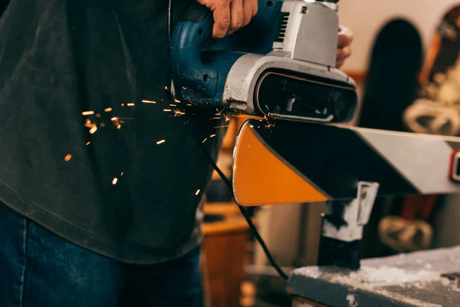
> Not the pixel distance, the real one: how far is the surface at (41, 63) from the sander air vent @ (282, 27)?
I get 0.48 m.
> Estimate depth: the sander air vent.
Roughly 1.47 m.
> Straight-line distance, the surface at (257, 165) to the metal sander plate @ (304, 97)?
0.18 m
